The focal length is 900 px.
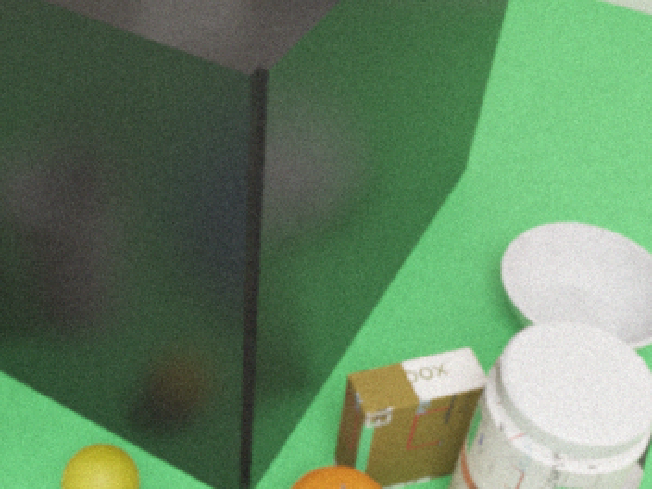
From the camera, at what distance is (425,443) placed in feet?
1.636

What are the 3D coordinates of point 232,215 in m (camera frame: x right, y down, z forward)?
(-0.037, -0.011, 0.356)

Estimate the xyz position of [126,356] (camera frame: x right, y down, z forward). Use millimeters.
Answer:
(-105, 59, 468)

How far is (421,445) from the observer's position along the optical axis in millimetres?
499

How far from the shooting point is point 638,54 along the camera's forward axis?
87.7 cm

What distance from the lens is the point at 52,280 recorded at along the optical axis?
456mm

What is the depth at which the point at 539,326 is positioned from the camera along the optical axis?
43.7cm

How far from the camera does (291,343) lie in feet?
1.538

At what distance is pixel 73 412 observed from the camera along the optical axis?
54.3cm

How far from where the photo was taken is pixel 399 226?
0.593 meters

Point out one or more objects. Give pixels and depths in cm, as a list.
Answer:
- jar (549, 441): 40.1 cm
- ball (100, 482): 46.8 cm
